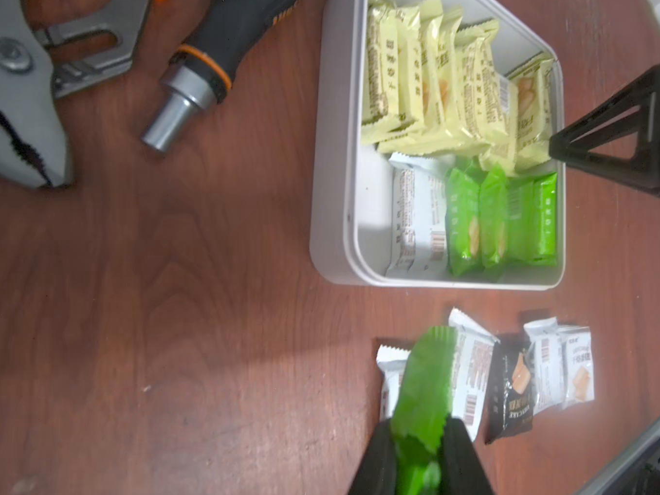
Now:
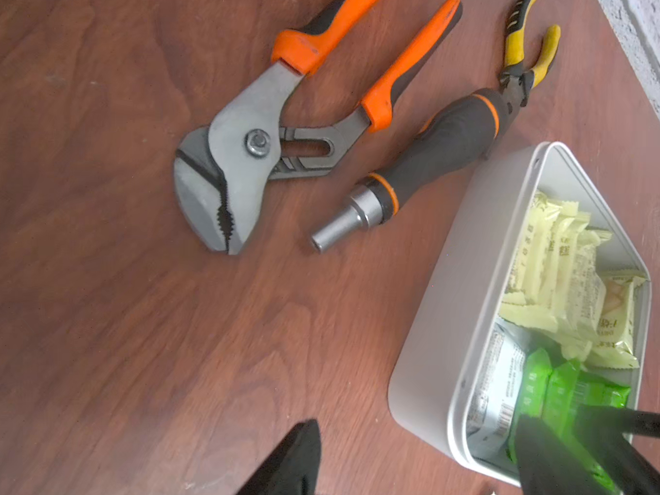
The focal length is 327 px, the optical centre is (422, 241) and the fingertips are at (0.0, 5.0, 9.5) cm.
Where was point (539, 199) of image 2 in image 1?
[387, 7]
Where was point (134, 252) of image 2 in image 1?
out of view
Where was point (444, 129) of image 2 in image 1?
out of view
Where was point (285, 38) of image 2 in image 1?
out of view
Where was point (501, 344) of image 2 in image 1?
[413, 179]
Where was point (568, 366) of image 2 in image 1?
[491, 177]
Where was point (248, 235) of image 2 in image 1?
[65, 161]
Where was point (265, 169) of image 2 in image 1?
[42, 83]
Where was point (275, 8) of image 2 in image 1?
out of view
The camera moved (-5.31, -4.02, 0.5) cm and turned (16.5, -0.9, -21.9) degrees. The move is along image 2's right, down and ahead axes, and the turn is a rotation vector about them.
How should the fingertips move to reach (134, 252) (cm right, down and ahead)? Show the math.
Same point in image 1: out of view, so can't triangulate
Depth by eye ≈ 12.4 cm
Right of the camera = (x − centre x) × depth / focal length = (134 − 422) × 12.4 / 327 = -10.9 cm
Down from the camera = (y − centre y) × depth / focal length = (252 − 241) × 12.4 / 327 = 0.4 cm
Offset = (right, down, depth) − fingertips = (-10.9, 0.4, 12.4) − (0.0, 5.0, 9.5) = (-10.9, -4.6, 2.9) cm
Between the fingers? no
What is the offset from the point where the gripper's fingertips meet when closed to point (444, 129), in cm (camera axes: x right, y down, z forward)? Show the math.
Same point in image 1: out of view, so can't triangulate
Depth by eye ≈ 18.7 cm
Right of the camera ≈ 1.3 cm
Down from the camera ≈ -6.0 cm
Offset = (right, down, depth) − fingertips = (1.3, -6.0, 18.7) − (0.0, 5.0, 9.5) = (1.3, -11.0, 9.2) cm
Between the fingers? no
